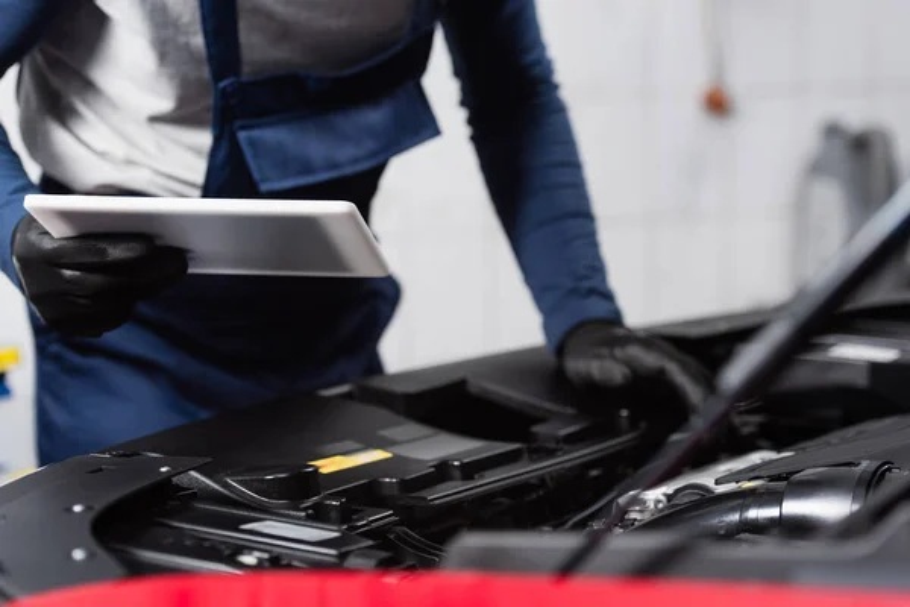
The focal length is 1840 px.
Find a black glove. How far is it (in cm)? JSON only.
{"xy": [90, 276], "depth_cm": 128.0}
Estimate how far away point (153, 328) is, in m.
1.548
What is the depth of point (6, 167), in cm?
140.3
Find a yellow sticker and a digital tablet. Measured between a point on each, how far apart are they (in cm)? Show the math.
Yellow sticker: at (349, 460), depth ≈ 126.0 cm
Digital tablet: at (229, 231), depth ≈ 119.9 cm
Difference in the image plane ≈ 17.1 cm
Depth difference = 126.0 - 119.9 = 6.1 cm
Total distance = √(difference in the image plane² + depth difference²) = √(17.1² + 6.1²) = 18.2 cm
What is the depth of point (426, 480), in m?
1.234
